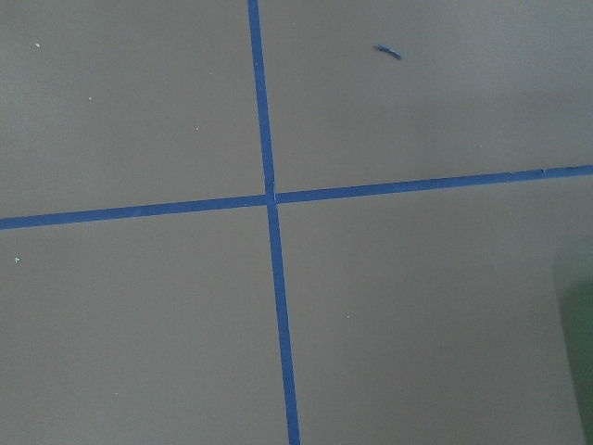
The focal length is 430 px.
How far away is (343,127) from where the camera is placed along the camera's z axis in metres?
0.414

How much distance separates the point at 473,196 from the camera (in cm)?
41.4

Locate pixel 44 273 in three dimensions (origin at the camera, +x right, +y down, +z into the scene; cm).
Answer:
(-22.7, 4.3, 38.8)

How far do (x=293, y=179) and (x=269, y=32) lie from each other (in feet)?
0.480

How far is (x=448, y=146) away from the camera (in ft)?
1.370

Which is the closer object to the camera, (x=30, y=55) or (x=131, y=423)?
(x=131, y=423)

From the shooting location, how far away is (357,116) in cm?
41.6

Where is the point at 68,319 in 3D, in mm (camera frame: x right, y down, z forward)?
(-205, 84, 386)

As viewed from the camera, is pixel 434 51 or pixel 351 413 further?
pixel 434 51

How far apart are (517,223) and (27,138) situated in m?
0.469

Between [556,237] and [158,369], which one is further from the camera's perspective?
[556,237]

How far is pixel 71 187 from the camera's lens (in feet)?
1.302

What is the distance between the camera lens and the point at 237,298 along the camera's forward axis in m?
0.395

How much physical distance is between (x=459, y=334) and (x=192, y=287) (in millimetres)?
250

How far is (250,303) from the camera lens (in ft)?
1.295

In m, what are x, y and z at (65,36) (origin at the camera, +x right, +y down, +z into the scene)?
(-0.221, -0.180, 0.410)

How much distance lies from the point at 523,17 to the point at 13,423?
0.616 metres

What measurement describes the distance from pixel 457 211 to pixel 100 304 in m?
0.341

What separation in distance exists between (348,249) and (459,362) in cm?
14.6

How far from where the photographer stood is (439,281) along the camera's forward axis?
1.329ft

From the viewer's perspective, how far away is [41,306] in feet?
1.265
